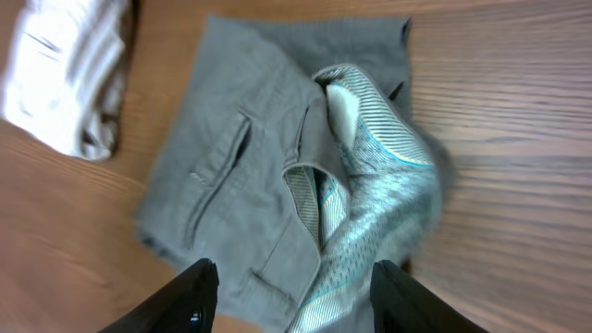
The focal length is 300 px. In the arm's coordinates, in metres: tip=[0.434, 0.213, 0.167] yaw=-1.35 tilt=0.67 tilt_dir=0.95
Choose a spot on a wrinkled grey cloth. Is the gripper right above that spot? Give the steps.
Wrinkled grey cloth: pixel (257, 166)
Spot straight below the gripper: (375, 228)
Offset right in the image ≈ -0.084 m
Offset up in the image ≈ 0.040 m
Image right, in the arm's axes = (cos(yaw), sin(yaw)) = (cos(-1.35), sin(-1.35)) = (0.219, -0.976)
Image up, in the arm's axes = (-sin(yaw), cos(yaw)) = (0.976, 0.219)
Move = offset right · image right + offset up · image up = -0.084 · (0.219, -0.976) + 0.040 · (0.976, 0.219) = (0.021, 0.091) m
Target = tip + move = (0.434, 0.213) + (0.021, 0.091) = (0.455, 0.304) m
Distance to move = √(0.021² + 0.091²) = 0.093 m
Lined up (within 0.02 m)? 0.093 ≥ 0.02, so no
